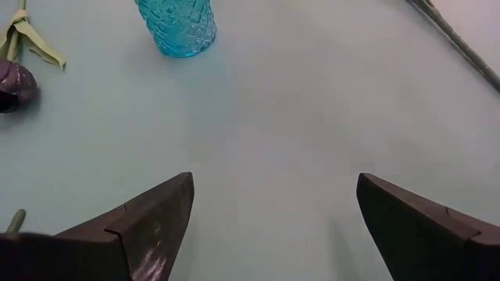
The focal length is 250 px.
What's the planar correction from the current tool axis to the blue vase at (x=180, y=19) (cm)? Move 6.4 centimeters left and 7.5 centimeters up.
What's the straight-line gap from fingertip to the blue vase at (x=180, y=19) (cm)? Looks like 14.5 centimeters.
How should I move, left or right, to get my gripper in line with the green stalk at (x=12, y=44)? Easy: left.
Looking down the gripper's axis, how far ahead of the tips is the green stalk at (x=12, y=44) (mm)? 146 millimeters from the fingertips.
